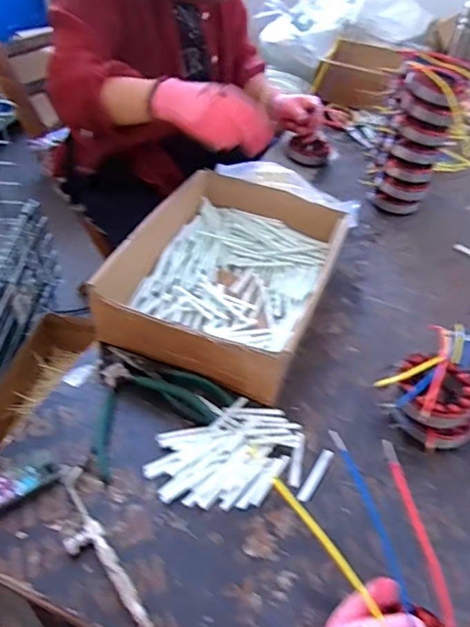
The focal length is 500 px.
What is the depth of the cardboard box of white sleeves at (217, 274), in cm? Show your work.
Endpoints: (103, 262), (302, 337)
Real size ≈ 28.6 cm
Size in pixels = √((302 − 103)² + (337 − 262)²) = 213 px
Depth = focal length × real size / size in pixels = 500 × 28.6 / 213 = 67.1 cm
